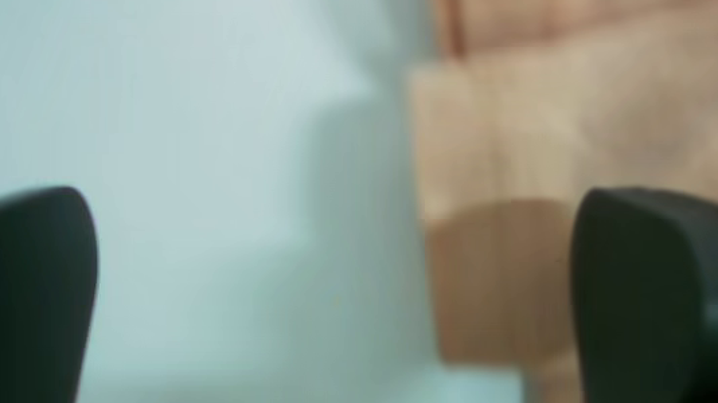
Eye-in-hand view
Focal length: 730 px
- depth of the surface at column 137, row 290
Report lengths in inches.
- Looks like 7 inches.
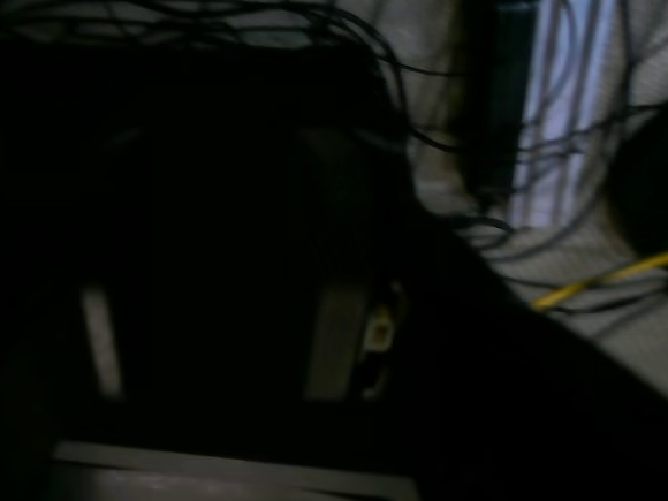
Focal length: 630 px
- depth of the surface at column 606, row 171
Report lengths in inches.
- Looks like 28 inches.
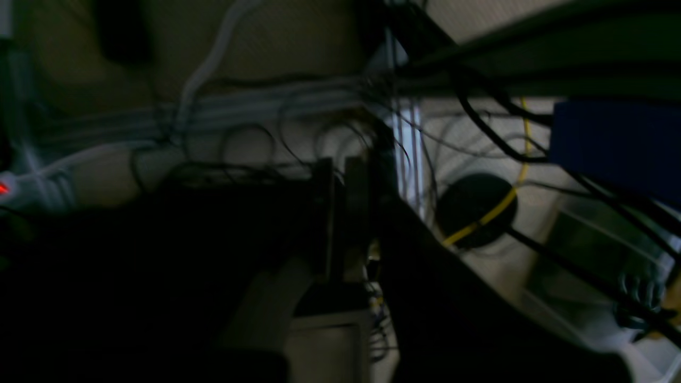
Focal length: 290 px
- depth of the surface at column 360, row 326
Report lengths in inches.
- Looks like 11 inches.
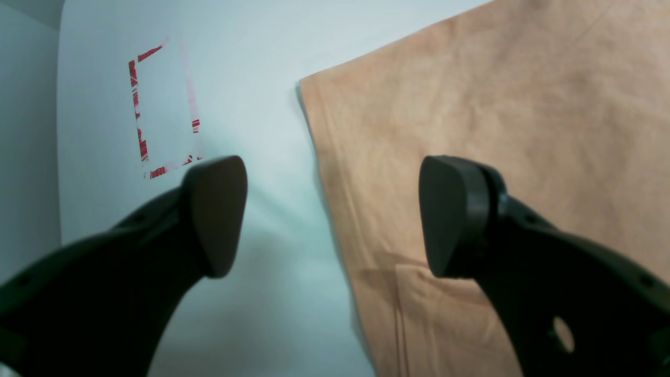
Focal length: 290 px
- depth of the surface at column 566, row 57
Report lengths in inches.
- Looks like 8 inches.
